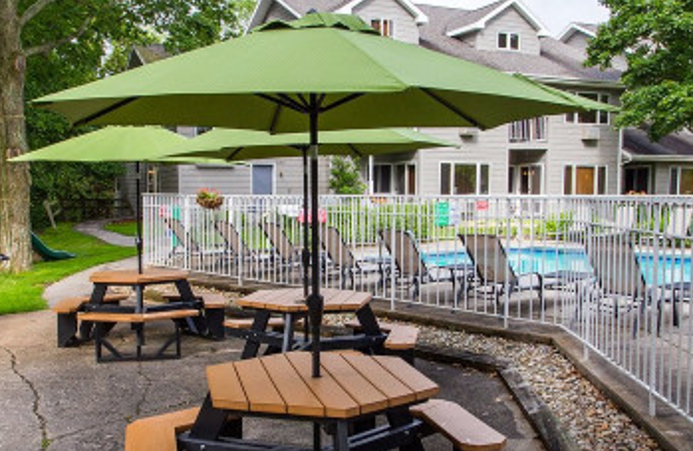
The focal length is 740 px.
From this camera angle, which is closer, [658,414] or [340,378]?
[340,378]

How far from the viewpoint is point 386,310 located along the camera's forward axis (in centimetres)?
916

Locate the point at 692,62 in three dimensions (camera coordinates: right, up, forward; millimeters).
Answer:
(12858, 5978, 28634)

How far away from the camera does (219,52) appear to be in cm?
337

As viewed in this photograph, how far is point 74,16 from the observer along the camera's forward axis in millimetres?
18501

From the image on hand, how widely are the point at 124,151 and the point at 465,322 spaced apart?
4.15m

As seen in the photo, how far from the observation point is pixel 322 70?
9.30 ft

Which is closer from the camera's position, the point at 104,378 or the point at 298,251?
the point at 104,378

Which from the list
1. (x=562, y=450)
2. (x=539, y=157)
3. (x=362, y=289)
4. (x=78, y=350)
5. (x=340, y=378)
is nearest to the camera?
(x=340, y=378)

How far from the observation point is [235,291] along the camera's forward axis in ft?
36.9

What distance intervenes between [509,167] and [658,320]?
2801cm

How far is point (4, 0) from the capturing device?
15494 millimetres

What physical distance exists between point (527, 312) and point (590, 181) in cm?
2624

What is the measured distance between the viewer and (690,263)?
4.41 m

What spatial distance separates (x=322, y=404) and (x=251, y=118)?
7.64ft

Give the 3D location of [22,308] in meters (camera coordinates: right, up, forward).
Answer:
(-4.74, -1.24, 10.71)

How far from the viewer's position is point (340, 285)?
10.4 metres

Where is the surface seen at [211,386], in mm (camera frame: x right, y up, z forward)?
(-617, -739, 3337)

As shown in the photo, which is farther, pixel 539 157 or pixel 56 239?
pixel 539 157

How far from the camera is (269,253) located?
36.6ft

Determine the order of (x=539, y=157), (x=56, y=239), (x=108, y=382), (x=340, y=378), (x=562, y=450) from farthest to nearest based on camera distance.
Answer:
(x=539, y=157)
(x=56, y=239)
(x=108, y=382)
(x=562, y=450)
(x=340, y=378)

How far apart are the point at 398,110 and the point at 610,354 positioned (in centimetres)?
293

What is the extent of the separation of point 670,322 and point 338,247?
17.6 ft
